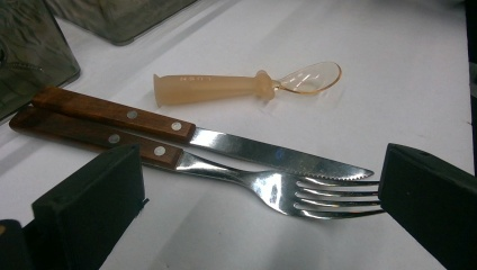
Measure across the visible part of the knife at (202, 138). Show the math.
Real size ≈ 19.2 cm
Edges: (37, 94), (356, 179)
Apparent size = sqrt((356 - 37)^2 + (179 - 94)^2) = 330 px
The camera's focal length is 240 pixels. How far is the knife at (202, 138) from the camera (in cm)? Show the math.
Distance from the camera = focal length * real size / apparent size = 240 * 19.2 / 330 = 14.0 cm
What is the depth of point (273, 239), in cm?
11.6
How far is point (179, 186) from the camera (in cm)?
12.8
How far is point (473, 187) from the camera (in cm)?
5.9
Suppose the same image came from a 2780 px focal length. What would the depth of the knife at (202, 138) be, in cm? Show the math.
Distance from the camera = focal length * real size / apparent size = 2780 * 19.2 / 330 = 161.7 cm
